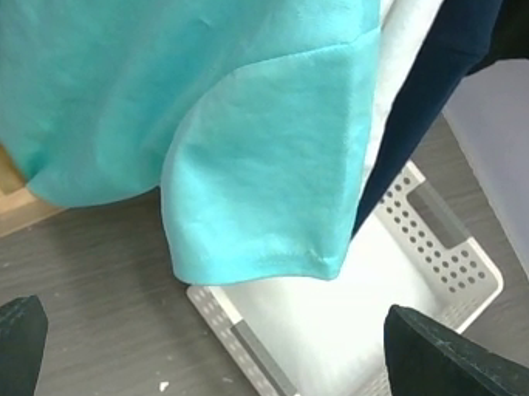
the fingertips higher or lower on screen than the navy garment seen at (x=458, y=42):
lower
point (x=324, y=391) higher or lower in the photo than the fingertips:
lower
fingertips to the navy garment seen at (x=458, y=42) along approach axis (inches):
8.0
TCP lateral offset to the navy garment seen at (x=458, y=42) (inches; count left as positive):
-4.9
